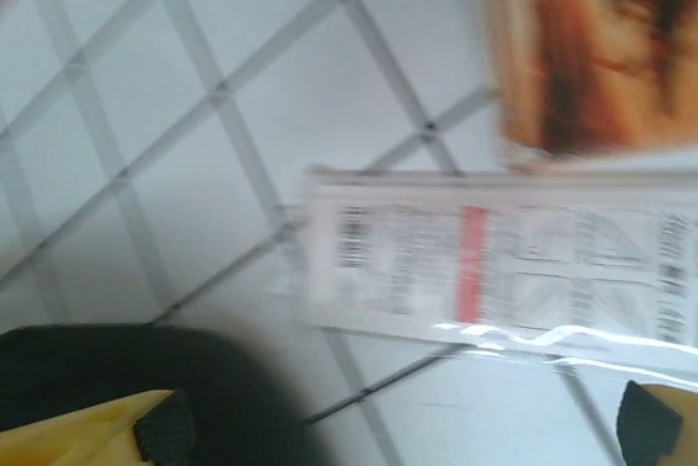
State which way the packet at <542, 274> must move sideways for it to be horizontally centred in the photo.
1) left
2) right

1)

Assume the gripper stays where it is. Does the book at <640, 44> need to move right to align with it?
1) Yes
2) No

2)

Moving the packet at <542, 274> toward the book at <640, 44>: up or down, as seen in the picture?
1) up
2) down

1)

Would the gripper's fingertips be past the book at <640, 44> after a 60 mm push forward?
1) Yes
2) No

2)

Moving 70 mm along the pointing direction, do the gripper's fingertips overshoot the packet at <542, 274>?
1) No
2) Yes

1)

